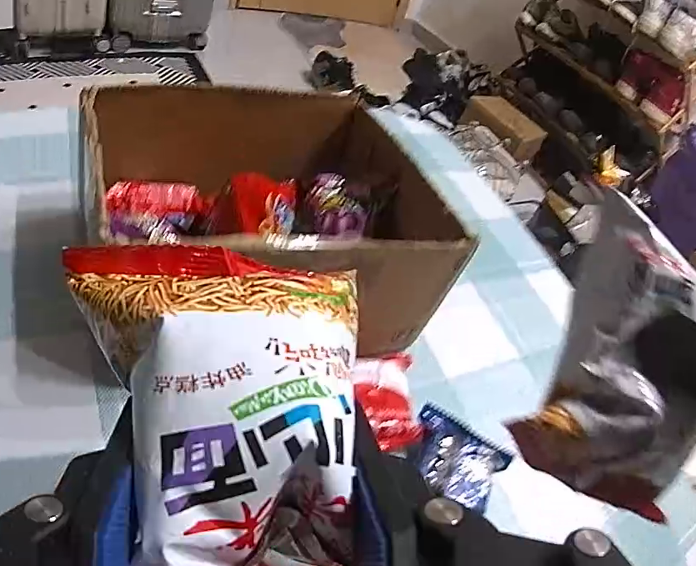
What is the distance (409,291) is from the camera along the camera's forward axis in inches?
11.39

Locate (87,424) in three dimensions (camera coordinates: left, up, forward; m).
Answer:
(0.135, -0.077, 0.240)

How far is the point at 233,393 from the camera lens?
0.10 meters

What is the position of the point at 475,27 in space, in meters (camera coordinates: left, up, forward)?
(-0.647, 1.174, 2.153)

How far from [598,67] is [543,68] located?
0.34 metres

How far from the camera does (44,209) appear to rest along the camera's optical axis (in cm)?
32.8

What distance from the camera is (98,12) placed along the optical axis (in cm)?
131.6

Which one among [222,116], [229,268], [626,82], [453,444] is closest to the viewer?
[229,268]

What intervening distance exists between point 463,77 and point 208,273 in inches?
78.39

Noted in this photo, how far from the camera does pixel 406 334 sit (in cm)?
32.8

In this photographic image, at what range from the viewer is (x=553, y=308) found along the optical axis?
45.3 centimetres

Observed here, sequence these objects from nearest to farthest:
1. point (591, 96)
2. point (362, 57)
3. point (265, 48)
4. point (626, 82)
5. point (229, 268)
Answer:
point (229, 268) < point (626, 82) < point (591, 96) < point (265, 48) < point (362, 57)

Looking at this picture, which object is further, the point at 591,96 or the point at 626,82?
the point at 591,96

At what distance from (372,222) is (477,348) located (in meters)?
0.13

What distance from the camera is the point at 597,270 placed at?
14.5cm

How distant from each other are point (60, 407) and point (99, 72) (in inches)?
55.25

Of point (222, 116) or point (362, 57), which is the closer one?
point (222, 116)

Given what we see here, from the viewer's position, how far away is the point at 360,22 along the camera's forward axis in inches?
92.45

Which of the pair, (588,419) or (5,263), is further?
(5,263)

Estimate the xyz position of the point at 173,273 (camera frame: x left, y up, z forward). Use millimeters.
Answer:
(39, 2, 111)

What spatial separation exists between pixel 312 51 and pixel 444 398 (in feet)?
6.02

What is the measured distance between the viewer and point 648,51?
49.92 inches

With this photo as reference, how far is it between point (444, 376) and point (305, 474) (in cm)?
26.9
